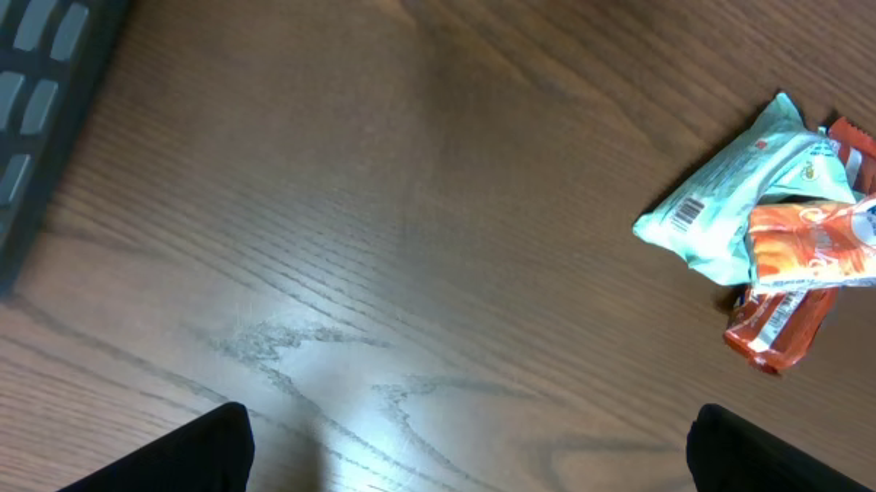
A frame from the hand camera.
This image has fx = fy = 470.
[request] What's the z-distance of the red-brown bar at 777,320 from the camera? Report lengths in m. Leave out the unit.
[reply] 0.298
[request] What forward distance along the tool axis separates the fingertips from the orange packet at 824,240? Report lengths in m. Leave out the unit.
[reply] 0.172
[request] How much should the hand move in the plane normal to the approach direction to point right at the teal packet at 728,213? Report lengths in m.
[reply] right by 0.149 / down by 0.021
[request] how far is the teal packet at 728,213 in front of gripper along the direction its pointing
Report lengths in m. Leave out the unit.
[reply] 0.185
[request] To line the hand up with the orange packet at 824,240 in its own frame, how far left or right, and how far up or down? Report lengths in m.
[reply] right by 0.200 / down by 0.033
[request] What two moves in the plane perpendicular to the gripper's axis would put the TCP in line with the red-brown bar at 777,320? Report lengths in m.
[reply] right by 0.196 / down by 0.092
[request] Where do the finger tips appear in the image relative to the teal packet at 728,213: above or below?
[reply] below
